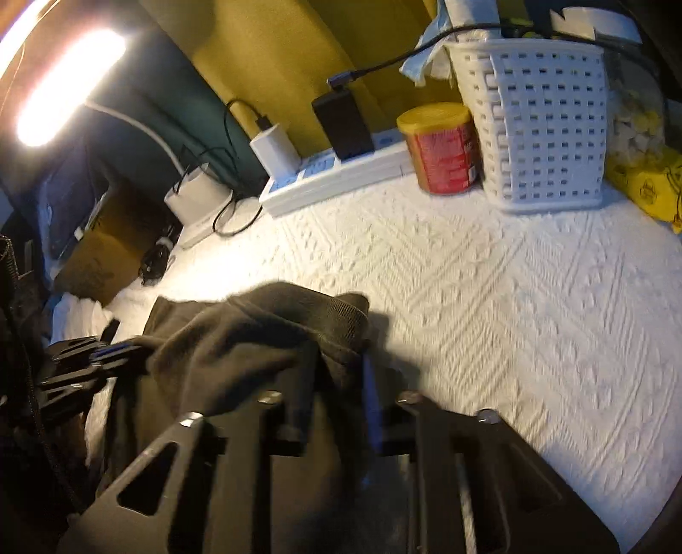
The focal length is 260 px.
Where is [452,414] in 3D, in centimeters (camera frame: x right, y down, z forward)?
(3.7, 4.4, 7.2)

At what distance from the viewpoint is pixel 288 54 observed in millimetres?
176

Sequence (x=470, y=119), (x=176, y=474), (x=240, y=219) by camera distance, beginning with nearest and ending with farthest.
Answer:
(x=176, y=474), (x=470, y=119), (x=240, y=219)

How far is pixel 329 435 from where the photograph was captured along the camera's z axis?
0.335 ft

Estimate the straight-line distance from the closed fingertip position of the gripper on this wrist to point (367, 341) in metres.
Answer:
0.016

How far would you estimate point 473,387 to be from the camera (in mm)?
100

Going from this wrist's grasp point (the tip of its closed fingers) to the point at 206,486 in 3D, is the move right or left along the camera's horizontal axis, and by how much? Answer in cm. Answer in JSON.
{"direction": "left", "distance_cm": 3.8}

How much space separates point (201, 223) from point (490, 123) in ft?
1.188

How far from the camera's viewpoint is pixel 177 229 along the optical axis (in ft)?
1.247

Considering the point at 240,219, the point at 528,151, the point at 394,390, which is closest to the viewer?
the point at 394,390

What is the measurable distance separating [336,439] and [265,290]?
81 mm

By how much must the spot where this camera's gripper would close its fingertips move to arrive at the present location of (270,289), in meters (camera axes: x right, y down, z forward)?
(-0.036, -0.031, 0.004)

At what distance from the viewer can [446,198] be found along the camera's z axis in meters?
0.184

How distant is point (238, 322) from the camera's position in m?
0.126

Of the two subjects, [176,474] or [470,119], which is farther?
[470,119]

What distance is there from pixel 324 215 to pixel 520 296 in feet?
0.579

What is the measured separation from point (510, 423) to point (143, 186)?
0.530 m

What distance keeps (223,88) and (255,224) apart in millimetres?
168

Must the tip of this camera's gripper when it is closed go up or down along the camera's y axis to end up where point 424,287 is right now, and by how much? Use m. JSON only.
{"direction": "up", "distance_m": 0.032}

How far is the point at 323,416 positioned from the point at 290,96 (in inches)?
10.77

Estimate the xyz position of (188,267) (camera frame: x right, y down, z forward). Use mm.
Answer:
(-188, -15, 294)

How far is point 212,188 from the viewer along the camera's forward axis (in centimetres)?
33.0

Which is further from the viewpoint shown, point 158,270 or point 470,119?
point 158,270

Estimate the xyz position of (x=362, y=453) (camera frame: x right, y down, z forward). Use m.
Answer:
(0.011, 0.078, 0.099)

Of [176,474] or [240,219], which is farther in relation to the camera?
[240,219]

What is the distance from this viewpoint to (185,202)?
0.322 metres

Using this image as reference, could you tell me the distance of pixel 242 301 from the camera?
130 millimetres
